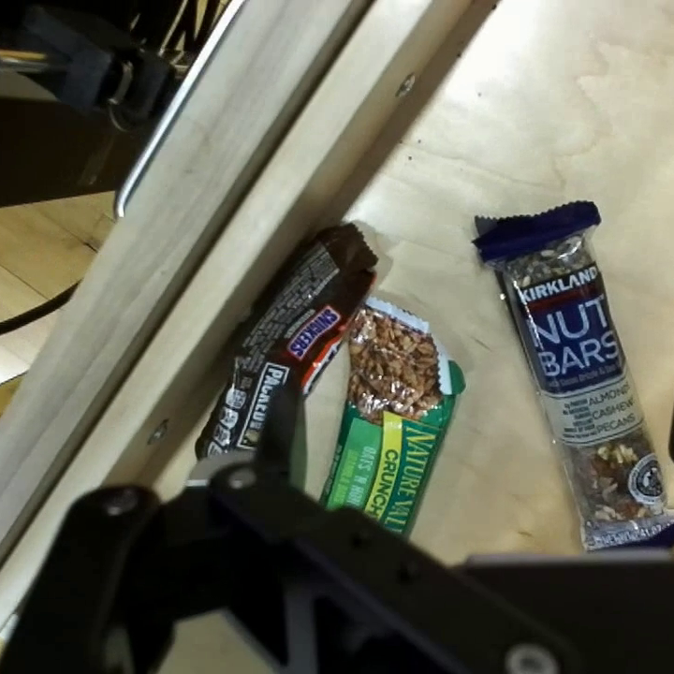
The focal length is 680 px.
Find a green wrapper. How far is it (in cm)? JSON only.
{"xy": [406, 377], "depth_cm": 27.2}
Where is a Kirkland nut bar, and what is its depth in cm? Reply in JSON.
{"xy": [535, 249], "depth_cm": 25.7}
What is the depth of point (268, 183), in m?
0.185
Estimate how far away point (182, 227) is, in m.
0.176
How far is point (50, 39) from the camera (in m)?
0.223
